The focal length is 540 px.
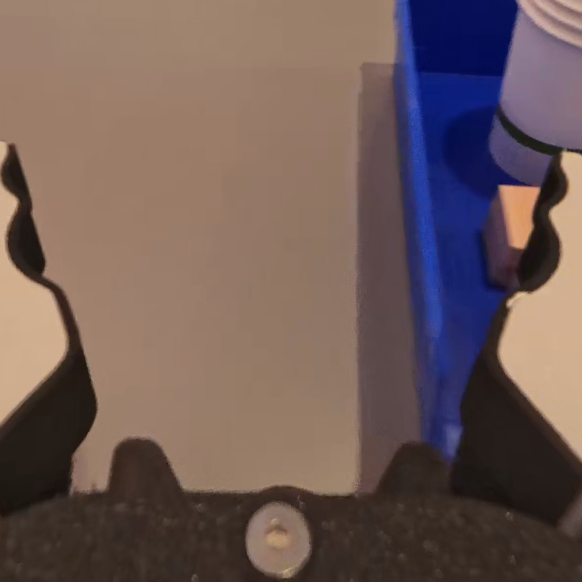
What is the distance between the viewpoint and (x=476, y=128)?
0.353 m

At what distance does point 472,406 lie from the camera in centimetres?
8.1

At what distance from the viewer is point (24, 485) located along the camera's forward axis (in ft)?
0.235

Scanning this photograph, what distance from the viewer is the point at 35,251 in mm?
101

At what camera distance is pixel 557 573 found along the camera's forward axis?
5.5cm

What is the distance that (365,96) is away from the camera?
37.1 cm
